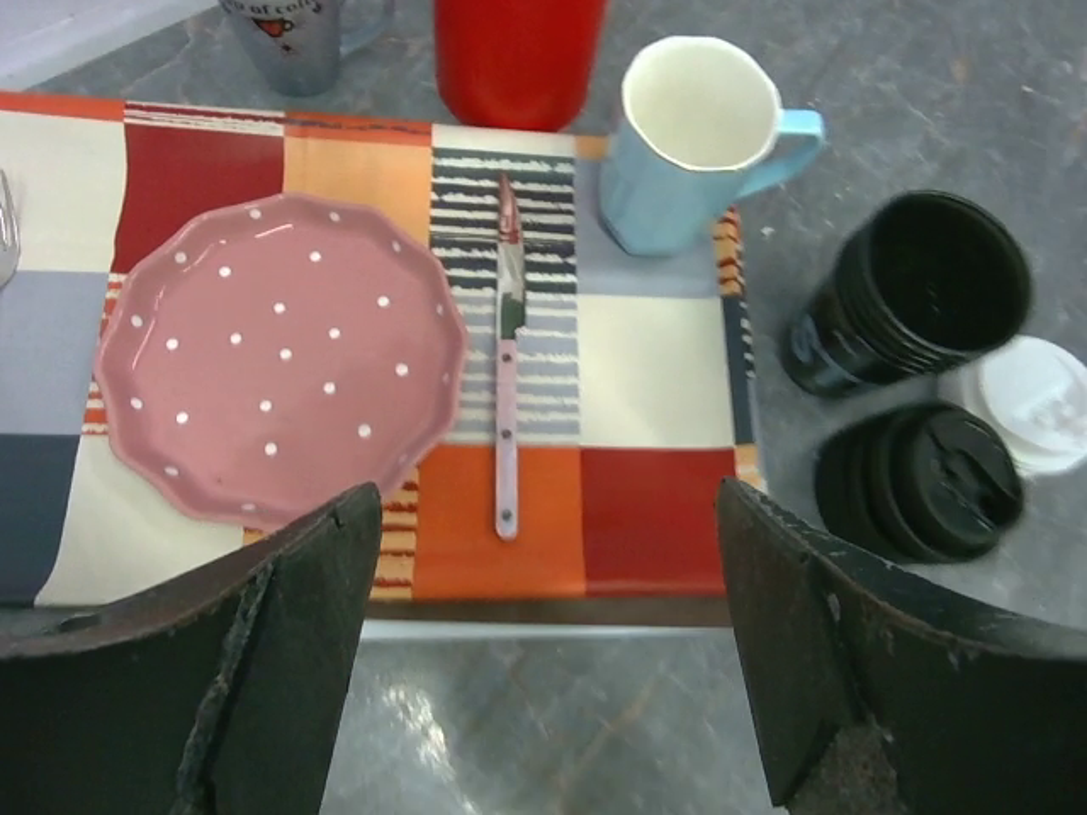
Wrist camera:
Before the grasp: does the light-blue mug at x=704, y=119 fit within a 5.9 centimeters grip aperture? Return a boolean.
false
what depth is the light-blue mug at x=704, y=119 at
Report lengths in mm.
374
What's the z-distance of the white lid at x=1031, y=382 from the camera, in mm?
404
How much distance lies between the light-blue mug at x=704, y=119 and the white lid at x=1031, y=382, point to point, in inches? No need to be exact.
10
